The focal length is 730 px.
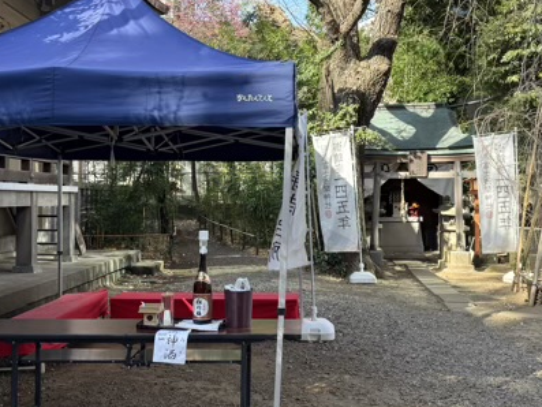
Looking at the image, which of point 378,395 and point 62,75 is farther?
point 378,395

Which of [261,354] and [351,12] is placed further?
[351,12]

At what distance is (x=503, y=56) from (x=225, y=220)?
754 cm

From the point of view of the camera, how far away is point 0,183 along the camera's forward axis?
8.09 meters

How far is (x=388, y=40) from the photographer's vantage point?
40.9ft

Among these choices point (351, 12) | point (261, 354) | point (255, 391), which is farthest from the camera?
point (351, 12)

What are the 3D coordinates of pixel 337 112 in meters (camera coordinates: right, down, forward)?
(1.15, -1.57, 12.50)

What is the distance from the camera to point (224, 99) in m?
3.78

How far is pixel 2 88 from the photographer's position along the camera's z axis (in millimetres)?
3726

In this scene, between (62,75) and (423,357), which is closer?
(62,75)

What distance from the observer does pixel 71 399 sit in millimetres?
5217

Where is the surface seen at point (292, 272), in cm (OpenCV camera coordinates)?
(37, 117, 1249)

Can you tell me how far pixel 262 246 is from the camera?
16948 mm

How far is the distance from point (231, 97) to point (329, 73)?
9342mm

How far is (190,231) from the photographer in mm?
19206

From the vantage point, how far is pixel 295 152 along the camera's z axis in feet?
16.4

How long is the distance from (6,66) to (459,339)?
5543mm

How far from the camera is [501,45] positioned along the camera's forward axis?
15.3 m

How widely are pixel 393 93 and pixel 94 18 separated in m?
17.1

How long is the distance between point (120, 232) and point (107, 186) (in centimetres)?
102

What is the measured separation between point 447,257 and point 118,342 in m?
12.3

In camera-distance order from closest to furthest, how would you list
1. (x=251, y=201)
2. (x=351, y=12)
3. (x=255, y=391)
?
1. (x=255, y=391)
2. (x=351, y=12)
3. (x=251, y=201)

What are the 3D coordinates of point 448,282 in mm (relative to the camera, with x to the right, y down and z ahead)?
(3116, 1373, 12872)
